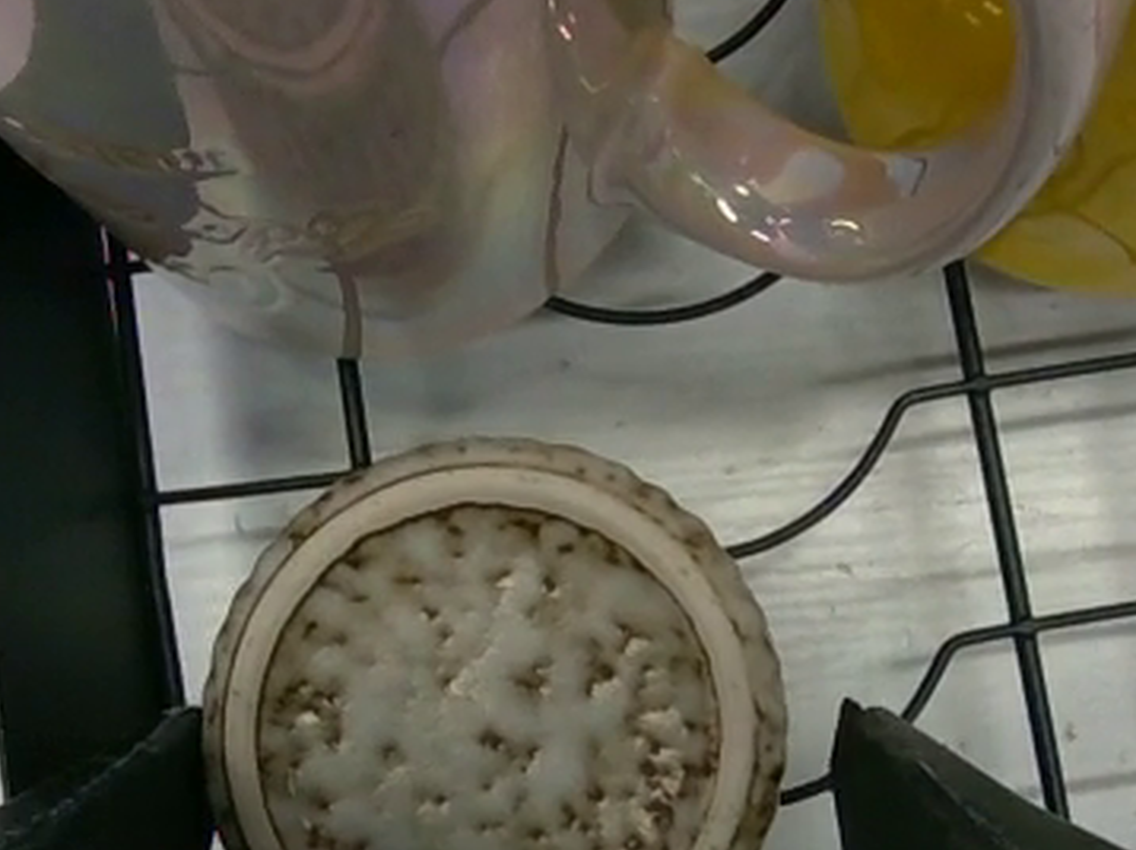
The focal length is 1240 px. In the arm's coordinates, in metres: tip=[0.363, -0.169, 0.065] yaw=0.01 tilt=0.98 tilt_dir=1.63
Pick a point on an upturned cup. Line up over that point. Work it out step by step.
Upturned cup: pixel (496, 727)
Where the gripper would land: (516, 803)
Error right in the picture ≈ 0.000 m
Error up in the picture ≈ 0.008 m
Picture right, in the arm's axes = (cos(yaw), sin(yaw)) = (cos(0.01), sin(0.01)) = (1.000, 0.010)
Picture up, in the arm's axes = (-sin(yaw), cos(yaw)) = (-0.010, 1.000)
Move = error right × picture right + error up × picture up = 0.000 × (1.000, 0.010) + 0.008 × (-0.010, 1.000) = (0.000, 0.008) m
New position = tip + move = (0.363, -0.169) + (0.000, 0.008) = (0.363, -0.161) m
Distance to move = √(0.000² + 0.008²) = 0.008 m
Lined up before the move (within 0.02 m)? 0.008 < 0.02, so yes
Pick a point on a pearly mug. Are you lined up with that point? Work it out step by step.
Pearly mug: pixel (344, 49)
Where the gripper would land: (516, 803)
Error right in the picture ≈ -0.008 m
Error up in the picture ≈ 0.063 m
Picture right, in the arm's axes = (cos(yaw), sin(yaw)) = (cos(0.01), sin(0.01)) = (1.000, 0.010)
Picture up, in the arm's axes = (-sin(yaw), cos(yaw)) = (-0.010, 1.000)
Move = error right × picture right + error up × picture up = -0.008 × (1.000, 0.010) + 0.063 × (-0.010, 1.000) = (-0.009, 0.063) m
New position = tip + move = (0.363, -0.169) + (-0.009, 0.063) = (0.354, -0.106) m
Distance to move = √((-0.009)² + 0.063²) = 0.064 m
Lined up (within 0.02 m)? 0.064 ≥ 0.02, so no
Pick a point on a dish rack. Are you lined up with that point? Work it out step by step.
Dish rack: pixel (26, 467)
Where the gripper would land: (516, 803)
Error right in the picture ≈ -0.058 m
Error up in the picture ≈ 0.040 m
Picture right, in the arm's axes = (cos(yaw), sin(yaw)) = (cos(0.01), sin(0.01)) = (1.000, 0.010)
Picture up, in the arm's axes = (-sin(yaw), cos(yaw)) = (-0.010, 1.000)
Move = error right × picture right + error up × picture up = -0.058 × (1.000, 0.010) + 0.040 × (-0.010, 1.000) = (-0.058, 0.039) m
New position = tip + move = (0.363, -0.169) + (-0.058, 0.039) = (0.305, -0.130) m
Distance to move = √((-0.058)² + 0.039²) = 0.070 m
Lined up (within 0.02 m)? 0.070 ≥ 0.02, so no
